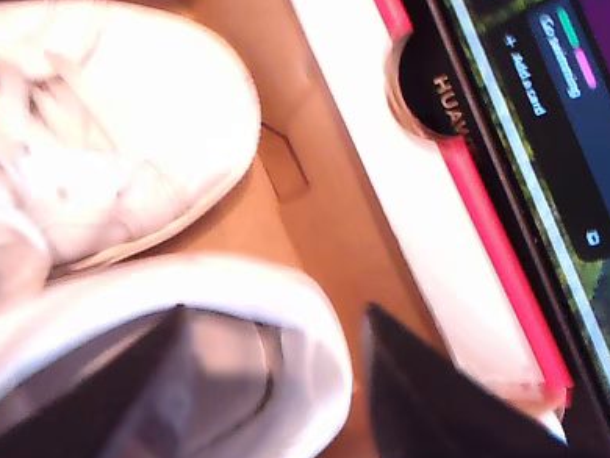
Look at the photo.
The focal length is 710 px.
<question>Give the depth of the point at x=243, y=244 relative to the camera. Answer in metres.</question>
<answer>0.305 m.</answer>
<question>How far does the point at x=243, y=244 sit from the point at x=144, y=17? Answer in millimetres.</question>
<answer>103 mm.</answer>
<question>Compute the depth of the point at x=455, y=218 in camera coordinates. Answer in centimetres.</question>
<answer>24.2 cm.</answer>
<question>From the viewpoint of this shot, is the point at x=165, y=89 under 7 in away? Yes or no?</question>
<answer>No.</answer>
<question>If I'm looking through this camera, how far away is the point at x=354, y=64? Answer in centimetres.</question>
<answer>25.4 cm.</answer>
